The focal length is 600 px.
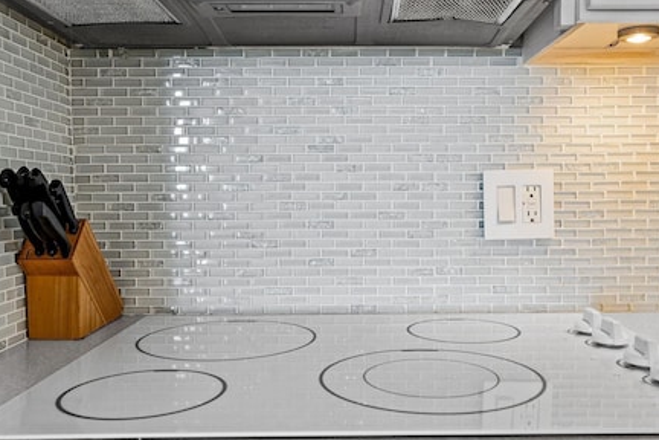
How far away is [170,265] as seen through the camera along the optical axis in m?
1.29

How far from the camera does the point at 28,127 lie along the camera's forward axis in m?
1.13

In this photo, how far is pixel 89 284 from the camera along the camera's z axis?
1159 millimetres

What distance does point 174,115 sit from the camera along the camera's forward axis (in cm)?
127

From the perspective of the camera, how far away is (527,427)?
672 millimetres

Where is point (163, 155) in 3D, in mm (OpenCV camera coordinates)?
(-342, -135, 1275)

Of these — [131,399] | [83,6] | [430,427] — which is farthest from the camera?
[83,6]

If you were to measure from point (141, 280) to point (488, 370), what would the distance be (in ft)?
2.49

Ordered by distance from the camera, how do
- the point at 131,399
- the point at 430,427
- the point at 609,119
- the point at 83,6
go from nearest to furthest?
1. the point at 430,427
2. the point at 131,399
3. the point at 83,6
4. the point at 609,119

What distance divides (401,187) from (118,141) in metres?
0.60

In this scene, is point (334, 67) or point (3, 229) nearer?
point (3, 229)

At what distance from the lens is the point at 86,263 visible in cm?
115

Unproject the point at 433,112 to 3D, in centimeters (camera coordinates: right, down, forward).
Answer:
(22, -23, 126)

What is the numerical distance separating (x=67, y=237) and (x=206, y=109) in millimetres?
374

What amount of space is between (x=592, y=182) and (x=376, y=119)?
476mm

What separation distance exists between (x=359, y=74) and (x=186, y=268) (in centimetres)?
54

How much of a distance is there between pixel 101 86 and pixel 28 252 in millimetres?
382

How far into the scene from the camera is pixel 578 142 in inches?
49.1

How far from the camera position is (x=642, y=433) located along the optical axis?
65 cm

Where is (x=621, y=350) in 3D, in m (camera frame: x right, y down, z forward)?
(0.49, 0.22, 0.98)

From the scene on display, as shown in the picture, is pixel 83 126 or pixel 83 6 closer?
pixel 83 6

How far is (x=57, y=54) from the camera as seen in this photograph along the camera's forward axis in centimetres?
124

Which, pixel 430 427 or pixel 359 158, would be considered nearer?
pixel 430 427
